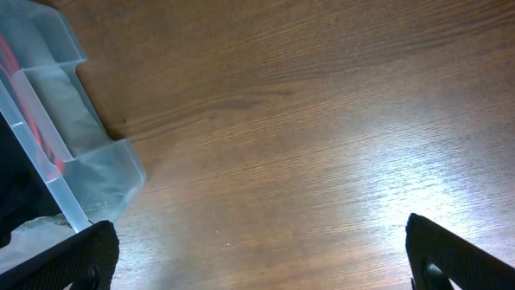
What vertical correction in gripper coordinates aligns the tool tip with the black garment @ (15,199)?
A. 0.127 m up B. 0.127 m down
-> B
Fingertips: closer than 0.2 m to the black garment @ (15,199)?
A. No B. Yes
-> A
